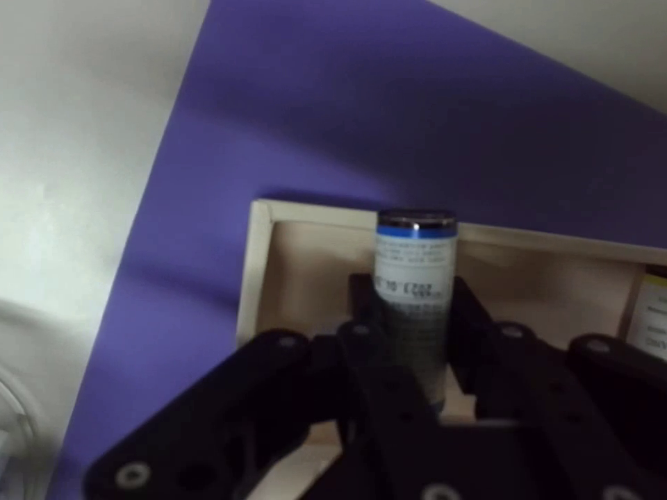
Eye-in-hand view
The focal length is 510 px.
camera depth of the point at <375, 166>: 20 cm
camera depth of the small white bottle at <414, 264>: 15 cm
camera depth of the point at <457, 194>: 21 cm
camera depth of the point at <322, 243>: 19 cm
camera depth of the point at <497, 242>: 19 cm
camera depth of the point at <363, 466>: 9 cm
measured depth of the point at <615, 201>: 22 cm
